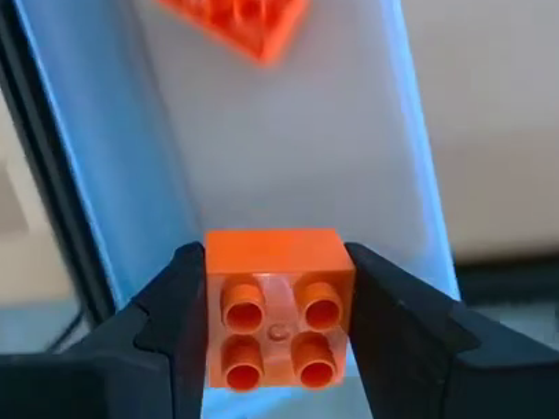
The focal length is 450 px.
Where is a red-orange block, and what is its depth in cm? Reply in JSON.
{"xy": [278, 271], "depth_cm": 8.9}
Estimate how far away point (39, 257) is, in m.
0.312
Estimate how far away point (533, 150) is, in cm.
18.1
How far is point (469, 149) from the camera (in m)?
0.191
